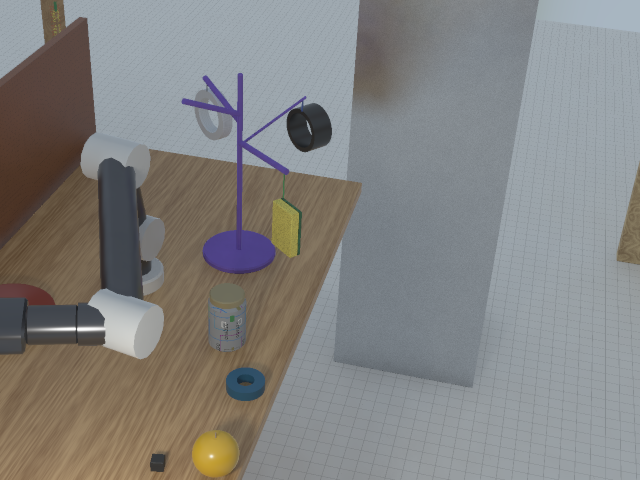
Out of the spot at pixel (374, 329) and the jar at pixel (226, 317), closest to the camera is the jar at pixel (226, 317).
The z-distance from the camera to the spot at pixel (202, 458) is 161 centimeters.
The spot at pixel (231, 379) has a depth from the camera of 182 centimeters.
